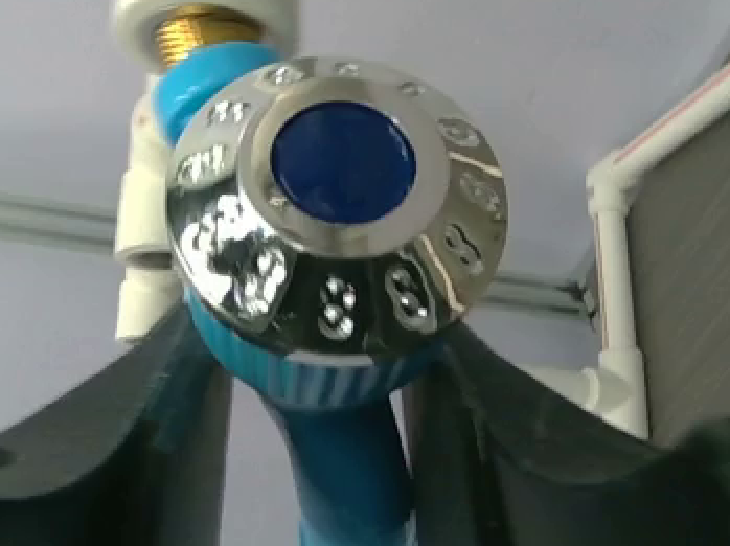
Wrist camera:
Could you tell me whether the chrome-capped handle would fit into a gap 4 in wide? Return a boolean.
true

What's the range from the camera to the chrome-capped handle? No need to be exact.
It's 4 in away.

